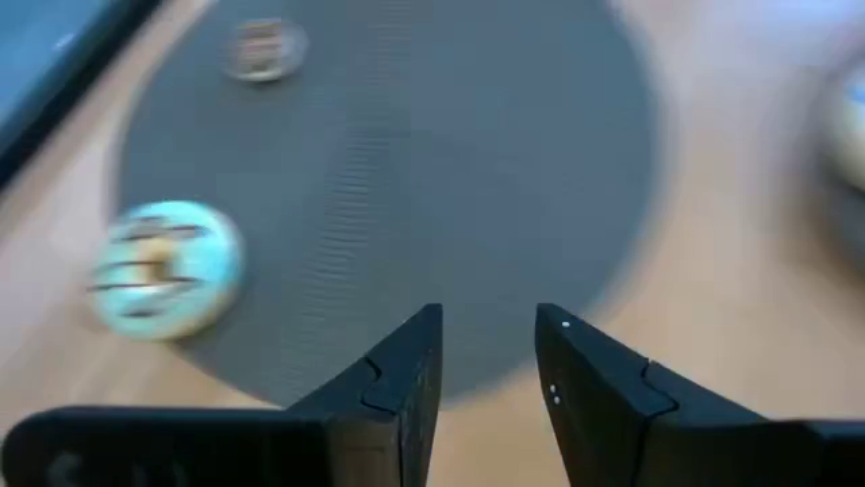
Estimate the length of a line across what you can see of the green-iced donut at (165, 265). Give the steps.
True size ≈ 8.0 cm
Opposite edges: (147, 338), (192, 202)
Size in pixels = √((192 − 147)² + (338 − 202)²) = 143 px
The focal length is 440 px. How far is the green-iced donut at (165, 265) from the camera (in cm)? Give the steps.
Distance = focal length × true size ÷ size in pixels = 440 × 8.0 ÷ 143 = 24.6 cm
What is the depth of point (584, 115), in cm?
27.9
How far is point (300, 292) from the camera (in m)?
0.258
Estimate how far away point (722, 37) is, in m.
0.292
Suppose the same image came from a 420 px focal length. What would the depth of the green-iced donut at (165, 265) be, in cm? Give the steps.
Distance = focal length × true size ÷ size in pixels = 420 × 8.0 ÷ 143 = 23.5 cm
